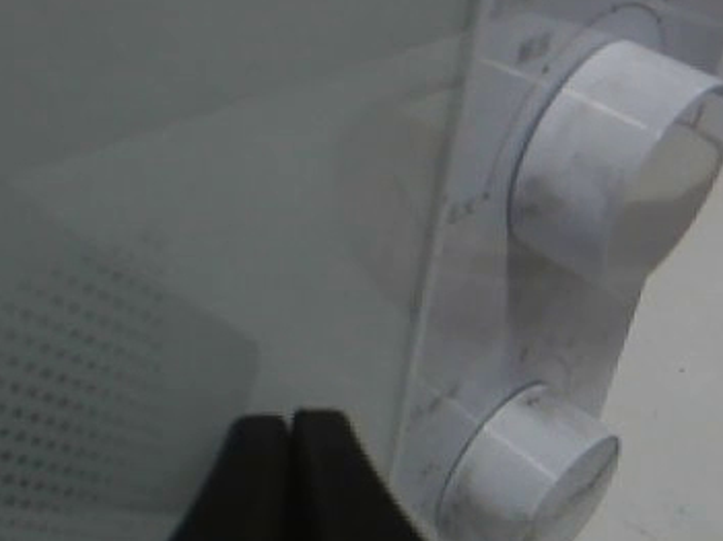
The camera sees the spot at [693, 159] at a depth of 16 centimeters.
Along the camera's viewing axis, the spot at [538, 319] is 19 centimeters out.
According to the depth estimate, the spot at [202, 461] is 13 centimeters from the camera.
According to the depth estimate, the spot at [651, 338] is 44 centimeters from the camera.
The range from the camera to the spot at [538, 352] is 20 centimeters.
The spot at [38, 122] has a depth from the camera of 9 centimeters.
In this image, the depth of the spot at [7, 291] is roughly 9 centimeters.
